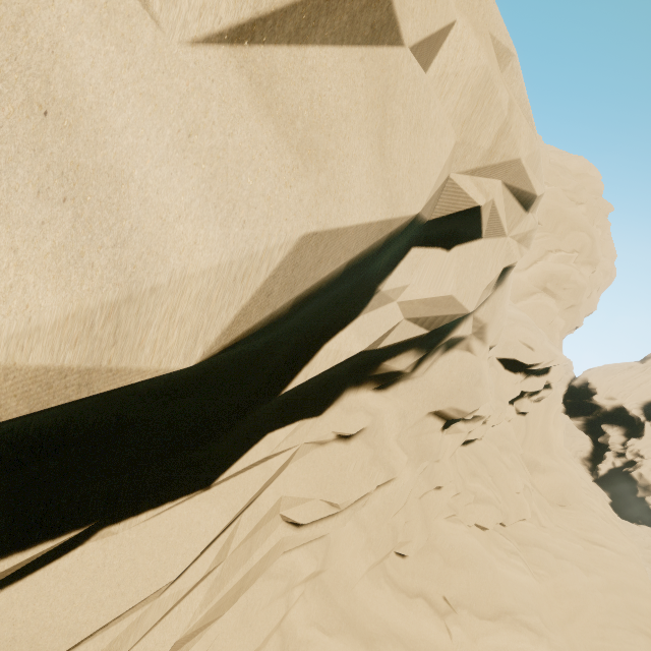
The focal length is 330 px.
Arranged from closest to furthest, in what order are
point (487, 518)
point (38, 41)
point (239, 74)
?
1. point (38, 41)
2. point (239, 74)
3. point (487, 518)

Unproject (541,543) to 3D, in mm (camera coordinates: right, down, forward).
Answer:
(9427, 9515, 14195)

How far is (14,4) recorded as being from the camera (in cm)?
107

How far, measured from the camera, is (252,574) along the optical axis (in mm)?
4891

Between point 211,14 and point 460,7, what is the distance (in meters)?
3.19

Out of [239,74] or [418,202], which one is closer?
[239,74]

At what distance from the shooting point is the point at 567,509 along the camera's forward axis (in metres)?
17.6

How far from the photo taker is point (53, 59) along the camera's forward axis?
1.11 m

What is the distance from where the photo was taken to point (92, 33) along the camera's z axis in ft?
3.86

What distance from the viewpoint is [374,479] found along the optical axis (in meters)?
5.91

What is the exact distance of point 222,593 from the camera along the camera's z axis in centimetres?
432

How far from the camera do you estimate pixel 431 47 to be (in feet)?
9.31

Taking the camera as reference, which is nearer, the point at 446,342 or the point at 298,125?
the point at 298,125

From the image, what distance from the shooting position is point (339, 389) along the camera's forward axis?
5.37 meters

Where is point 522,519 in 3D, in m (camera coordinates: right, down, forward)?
(8.76, 8.63, 14.49)

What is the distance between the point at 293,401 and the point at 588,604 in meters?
17.4

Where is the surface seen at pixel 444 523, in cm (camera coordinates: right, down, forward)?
(415, 692, 1139)

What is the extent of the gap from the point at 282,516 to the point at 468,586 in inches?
367

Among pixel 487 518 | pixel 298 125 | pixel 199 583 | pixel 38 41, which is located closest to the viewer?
pixel 38 41

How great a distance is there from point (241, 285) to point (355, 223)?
0.87 metres

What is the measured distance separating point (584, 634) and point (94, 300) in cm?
1955

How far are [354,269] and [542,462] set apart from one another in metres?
20.8

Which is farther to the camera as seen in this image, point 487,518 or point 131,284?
point 487,518
